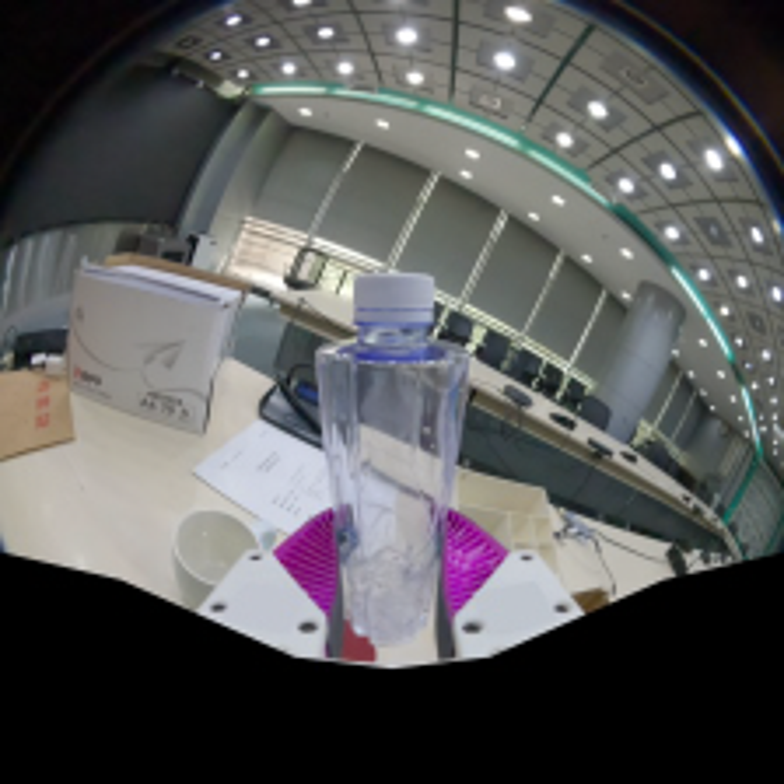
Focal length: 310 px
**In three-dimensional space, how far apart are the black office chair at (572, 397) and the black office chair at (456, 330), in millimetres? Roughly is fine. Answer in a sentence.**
The distance separating the black office chair at (572, 397) and the black office chair at (456, 330) is roughly 2814 mm.

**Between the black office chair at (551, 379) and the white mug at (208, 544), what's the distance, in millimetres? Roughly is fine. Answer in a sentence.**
Between the black office chair at (551, 379) and the white mug at (208, 544), the distance is 5923 mm.

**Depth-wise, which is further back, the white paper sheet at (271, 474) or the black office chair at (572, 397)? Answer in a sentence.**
In terms of distance to the camera, between the white paper sheet at (271, 474) and the black office chair at (572, 397) the larger belongs to the black office chair.

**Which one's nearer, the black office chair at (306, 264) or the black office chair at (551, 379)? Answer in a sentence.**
Between the black office chair at (306, 264) and the black office chair at (551, 379), the one more in the foreground is the black office chair at (306, 264).

